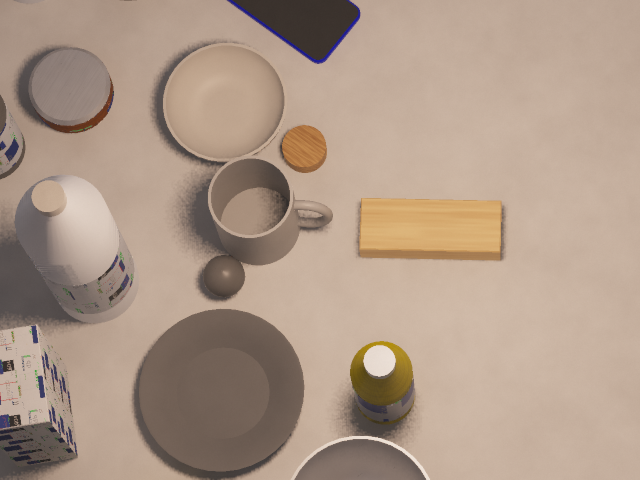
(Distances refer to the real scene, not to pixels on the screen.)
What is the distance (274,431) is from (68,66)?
43.7 cm

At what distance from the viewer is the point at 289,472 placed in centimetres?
258.7

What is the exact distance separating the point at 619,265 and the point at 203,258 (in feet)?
1.385

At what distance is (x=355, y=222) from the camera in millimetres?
2651

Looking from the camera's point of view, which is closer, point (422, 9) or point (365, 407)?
point (365, 407)

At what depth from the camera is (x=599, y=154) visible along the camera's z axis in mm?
2655

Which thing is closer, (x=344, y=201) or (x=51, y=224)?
(x=51, y=224)

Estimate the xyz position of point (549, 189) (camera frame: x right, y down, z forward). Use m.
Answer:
(0.234, -0.051, 2.648)

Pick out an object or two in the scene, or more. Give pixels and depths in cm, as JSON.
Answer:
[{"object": "can", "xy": [71, 90], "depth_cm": 266.9}, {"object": "bottle", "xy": [77, 248], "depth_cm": 240.4}]

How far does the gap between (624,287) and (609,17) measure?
0.289m

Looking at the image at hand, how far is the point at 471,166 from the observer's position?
2659 mm

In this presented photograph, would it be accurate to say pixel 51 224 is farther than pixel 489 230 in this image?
No

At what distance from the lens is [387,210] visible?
2.616 m

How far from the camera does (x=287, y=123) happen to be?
8.803ft

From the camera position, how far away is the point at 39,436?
2482 millimetres

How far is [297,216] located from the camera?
2612 millimetres

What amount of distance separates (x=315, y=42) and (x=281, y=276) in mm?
251

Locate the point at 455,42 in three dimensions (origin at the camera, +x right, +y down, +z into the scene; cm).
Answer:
(14.1, -20.5, 269.6)
